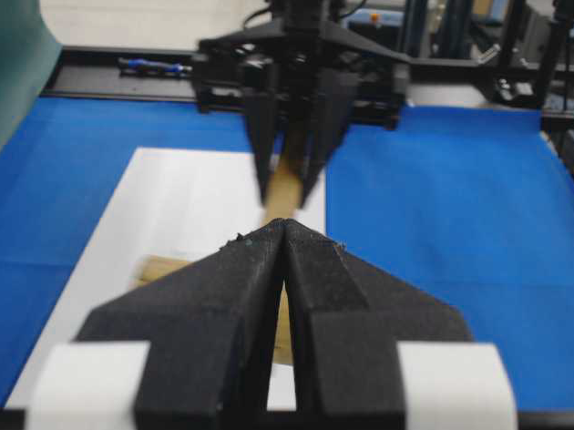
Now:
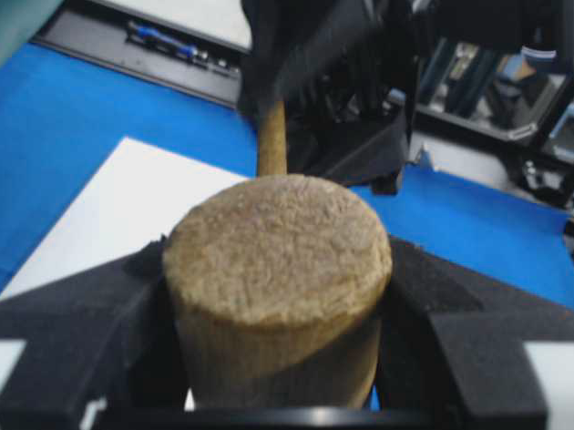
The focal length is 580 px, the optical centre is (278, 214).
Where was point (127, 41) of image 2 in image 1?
[121, 75]
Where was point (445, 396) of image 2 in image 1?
on the gripper
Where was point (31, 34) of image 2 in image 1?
[40, 89]
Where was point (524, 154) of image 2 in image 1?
[495, 73]
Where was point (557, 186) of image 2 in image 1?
[530, 92]
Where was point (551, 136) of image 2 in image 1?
[515, 50]
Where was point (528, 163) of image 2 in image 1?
[502, 80]
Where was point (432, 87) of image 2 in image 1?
[416, 46]
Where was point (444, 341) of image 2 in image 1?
on the gripper
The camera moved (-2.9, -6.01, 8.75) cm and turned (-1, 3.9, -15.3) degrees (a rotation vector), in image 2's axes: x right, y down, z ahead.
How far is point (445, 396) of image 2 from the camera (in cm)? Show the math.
Same point in image 1: it moves with the camera, so can't triangulate
Depth by eye: about 8.1 cm
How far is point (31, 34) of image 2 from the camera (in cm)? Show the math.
Same point in image 1: (40, 89)
Lens distortion: small
Without the rotation = (40, 89) rotated by (1, -3.9, 15.3) degrees = (36, 9)
Shift in y = 9 - 34 = -25 px
Pixels from centre = 9 - 214 = -205 px
Depth = (focal length * move down - pixels from centre * move ahead) / shift = (580 * (-6.01) - (-205) * 8.75) / (-25) = (-3485.8 - (-1793.75)) / (-25) = -1692.05 / (-25) = 67.7 cm
